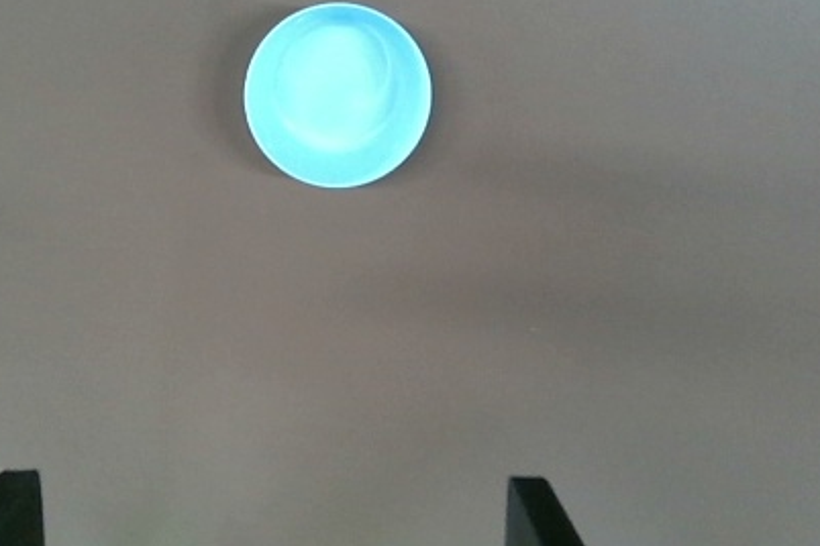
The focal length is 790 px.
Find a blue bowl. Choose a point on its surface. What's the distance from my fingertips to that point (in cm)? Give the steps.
Where the fingertips would meet: pixel (281, 494), depth ≈ 16.4 cm
Blue bowl: pixel (337, 92), depth ≈ 54.6 cm
Forward = object depth − fingertip depth = 54.6 − 16.4 = 38.2 cm
Right of the fingertips ≈ 1.4 cm
Down from the fingertips ≈ -13.9 cm
Total distance = √(forward² + right² + down²) = √(38.2² + 1.4² + (-13.9)²) = 40.7 cm
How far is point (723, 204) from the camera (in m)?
0.584
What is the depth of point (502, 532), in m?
0.676
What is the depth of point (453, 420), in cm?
63.7
